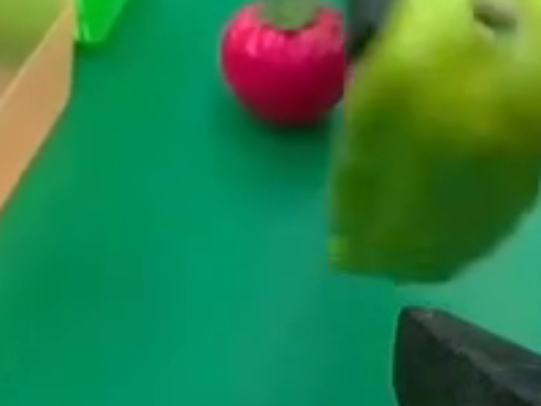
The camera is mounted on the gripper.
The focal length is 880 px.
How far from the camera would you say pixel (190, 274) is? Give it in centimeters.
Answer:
41.3
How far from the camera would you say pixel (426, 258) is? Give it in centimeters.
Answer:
19.4
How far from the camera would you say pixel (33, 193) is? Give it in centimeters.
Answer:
43.6
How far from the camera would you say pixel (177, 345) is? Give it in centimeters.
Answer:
38.7
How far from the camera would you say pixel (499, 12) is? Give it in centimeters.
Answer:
15.6
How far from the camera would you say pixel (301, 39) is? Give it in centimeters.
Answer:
44.0
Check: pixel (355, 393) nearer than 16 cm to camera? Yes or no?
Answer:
No
